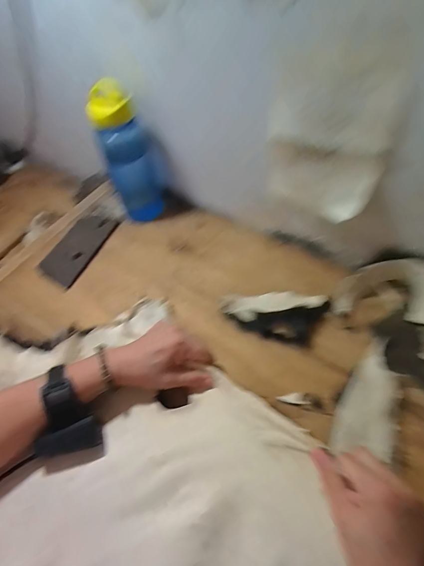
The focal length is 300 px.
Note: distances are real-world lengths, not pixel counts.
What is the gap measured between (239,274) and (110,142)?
29.5 centimetres

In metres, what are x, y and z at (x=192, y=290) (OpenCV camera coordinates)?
(-0.032, 0.013, 0.502)

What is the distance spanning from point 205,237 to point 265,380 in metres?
0.283

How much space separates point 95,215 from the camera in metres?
0.618

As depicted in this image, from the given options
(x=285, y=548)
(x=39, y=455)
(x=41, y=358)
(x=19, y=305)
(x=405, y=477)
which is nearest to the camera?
(x=285, y=548)

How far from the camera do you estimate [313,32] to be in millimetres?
305

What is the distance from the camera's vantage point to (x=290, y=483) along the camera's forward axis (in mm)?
312

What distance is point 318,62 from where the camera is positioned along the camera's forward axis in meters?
0.320

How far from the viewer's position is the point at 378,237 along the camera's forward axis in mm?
452

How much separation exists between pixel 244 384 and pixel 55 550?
0.857ft

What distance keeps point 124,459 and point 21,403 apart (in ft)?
0.440

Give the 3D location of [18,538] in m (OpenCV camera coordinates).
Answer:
(-0.201, 0.265, 0.316)

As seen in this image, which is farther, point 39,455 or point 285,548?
point 39,455

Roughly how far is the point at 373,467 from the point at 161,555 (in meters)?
0.225

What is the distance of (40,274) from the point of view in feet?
1.756

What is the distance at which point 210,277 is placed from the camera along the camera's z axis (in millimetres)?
519

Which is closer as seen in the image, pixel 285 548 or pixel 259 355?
pixel 285 548

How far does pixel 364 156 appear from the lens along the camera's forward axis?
36.1cm

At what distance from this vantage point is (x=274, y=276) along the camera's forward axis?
0.510m

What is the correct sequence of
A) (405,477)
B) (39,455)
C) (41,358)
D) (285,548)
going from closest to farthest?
(285,548) → (405,477) → (39,455) → (41,358)

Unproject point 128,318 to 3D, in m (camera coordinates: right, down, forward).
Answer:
(-0.129, 0.054, 0.471)

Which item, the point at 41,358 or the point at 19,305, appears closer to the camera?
the point at 41,358

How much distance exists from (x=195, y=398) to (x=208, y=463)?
0.075 metres
